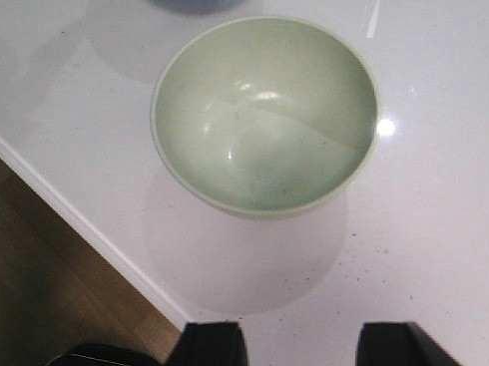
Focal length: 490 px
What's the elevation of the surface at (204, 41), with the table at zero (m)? approximately 0.065 m
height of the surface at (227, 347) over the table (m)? approximately 0.210 m
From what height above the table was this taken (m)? approximately 0.311 m
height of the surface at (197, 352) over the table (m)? approximately 0.211 m
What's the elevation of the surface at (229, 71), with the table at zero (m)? approximately 0.040 m
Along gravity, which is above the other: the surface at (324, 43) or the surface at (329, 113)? the surface at (324, 43)
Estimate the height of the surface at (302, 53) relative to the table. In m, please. approximately 0.050 m
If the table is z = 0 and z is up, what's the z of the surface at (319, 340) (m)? approximately 0.000 m
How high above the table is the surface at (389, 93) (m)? approximately 0.000 m
